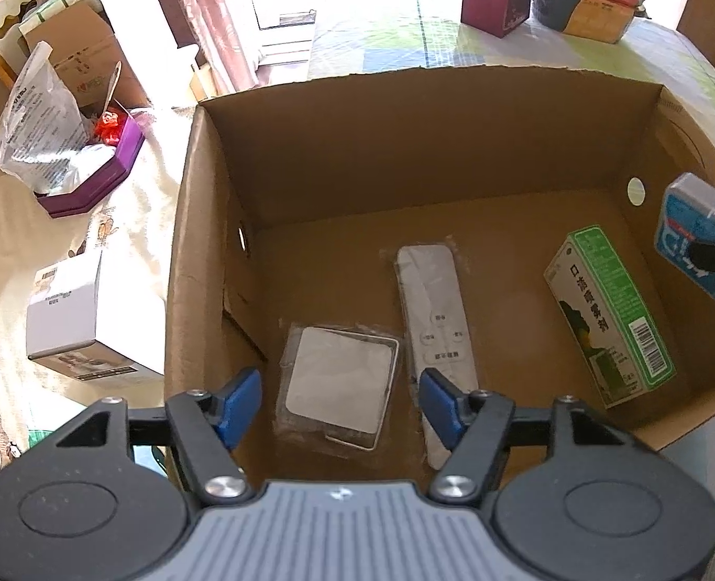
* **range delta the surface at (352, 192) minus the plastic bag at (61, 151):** -39.1 cm
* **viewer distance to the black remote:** Not in view
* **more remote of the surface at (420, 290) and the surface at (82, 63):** The surface at (82, 63)
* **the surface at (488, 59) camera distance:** 39.0 cm
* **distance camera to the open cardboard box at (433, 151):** 24.4 cm
